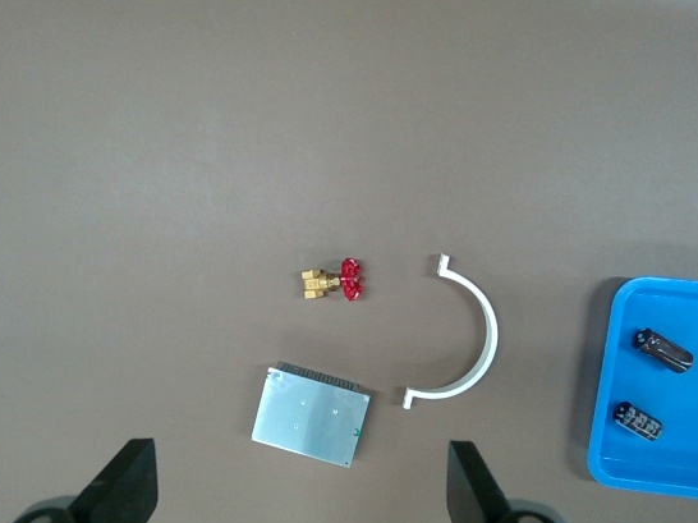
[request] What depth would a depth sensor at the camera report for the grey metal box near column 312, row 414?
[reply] ~60.8cm
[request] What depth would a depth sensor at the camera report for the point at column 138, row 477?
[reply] ~13.4cm
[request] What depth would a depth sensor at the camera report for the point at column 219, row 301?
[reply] ~64.1cm
